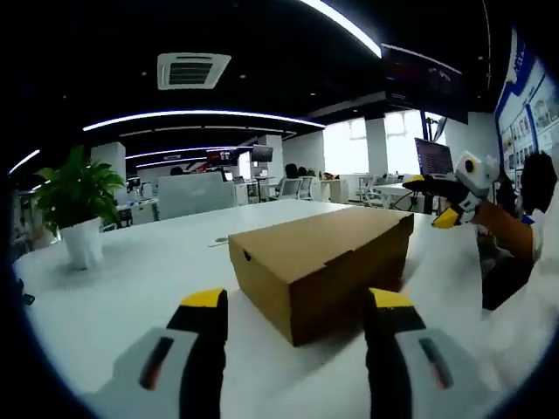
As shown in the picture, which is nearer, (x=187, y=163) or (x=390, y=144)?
(x=390, y=144)

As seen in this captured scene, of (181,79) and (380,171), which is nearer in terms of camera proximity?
(181,79)

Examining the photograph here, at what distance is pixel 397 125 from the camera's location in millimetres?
3946

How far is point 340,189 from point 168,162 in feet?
18.569

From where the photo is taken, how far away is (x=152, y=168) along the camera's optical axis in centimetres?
479.5

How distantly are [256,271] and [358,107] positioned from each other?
5481 millimetres

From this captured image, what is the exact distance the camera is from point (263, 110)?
4.213m

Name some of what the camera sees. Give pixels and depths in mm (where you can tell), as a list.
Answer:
- white pot (83, 245)
- white tabletop (131, 278)
- plain brown cardboard shoe box (320, 261): 165 mm

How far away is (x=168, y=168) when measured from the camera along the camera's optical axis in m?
5.116

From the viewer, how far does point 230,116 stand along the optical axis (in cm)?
432.3

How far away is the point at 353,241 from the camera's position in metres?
0.203

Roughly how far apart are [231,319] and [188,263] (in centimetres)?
22.4

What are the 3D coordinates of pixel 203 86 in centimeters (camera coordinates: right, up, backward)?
(-138.5, 195.0, -212.4)

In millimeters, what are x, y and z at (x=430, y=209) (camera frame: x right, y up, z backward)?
(802, 13, -859)

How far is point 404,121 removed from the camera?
12.362 feet

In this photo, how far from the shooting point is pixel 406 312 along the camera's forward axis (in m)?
0.070

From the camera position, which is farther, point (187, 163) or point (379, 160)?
point (187, 163)

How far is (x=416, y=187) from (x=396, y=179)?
3.903 meters
